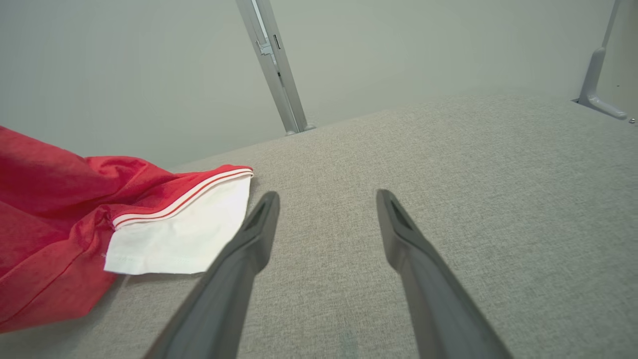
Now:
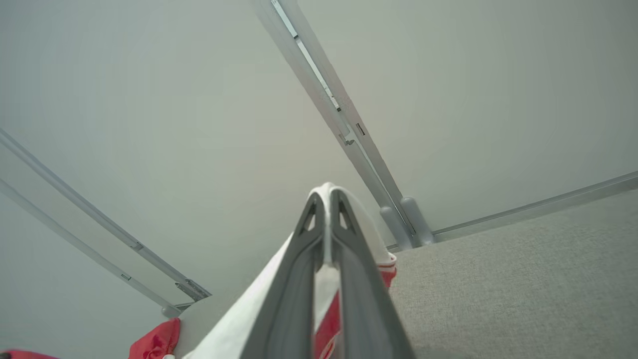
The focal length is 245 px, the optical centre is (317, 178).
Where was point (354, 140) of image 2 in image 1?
[269, 53]
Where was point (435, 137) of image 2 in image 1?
[339, 66]
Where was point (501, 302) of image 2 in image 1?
[371, 128]
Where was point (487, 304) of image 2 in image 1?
[361, 130]
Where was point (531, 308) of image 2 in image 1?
[390, 126]
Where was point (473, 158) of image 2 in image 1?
[366, 93]
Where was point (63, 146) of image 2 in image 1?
out of view
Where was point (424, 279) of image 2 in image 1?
[317, 131]
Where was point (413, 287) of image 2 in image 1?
[307, 135]
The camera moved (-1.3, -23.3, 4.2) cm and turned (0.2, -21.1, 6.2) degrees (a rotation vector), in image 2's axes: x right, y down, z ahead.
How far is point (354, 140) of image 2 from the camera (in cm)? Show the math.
Same point in image 1: (269, 53)
Lens distortion: small
Without the rotation = (269, 53) rotated by (-0.2, 21.1, -6.2) degrees = (347, 57)
Disparity in y = 57 - 140 = -83 px
Pixels from centre = 57 - 178 = -121 px
Depth = (focal length · move down - pixels from centre · move ahead) / disparity = (245 · (-23.3) - (-121) · 4.2) / (-83) = (-5708.5 - (-508.2)) / (-83) = -5200.3 / (-83) = 62.7 cm
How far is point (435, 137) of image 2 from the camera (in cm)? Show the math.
Same point in image 1: (339, 66)
Lens distortion: small
Without the rotation = (339, 66) rotated by (-0.2, 21.1, -6.2) degrees = (423, 49)
Disparity in y = 49 - 137 = -88 px
Pixels from centre = 49 - 178 = -129 px
Depth = (focal length · move down - pixels from centre · move ahead) / disparity = (245 · (-23.3) - (-129) · 4.2) / (-88) = (-5708.5 - (-541.8)) / (-88) = -5166.7 / (-88) = 58.7 cm
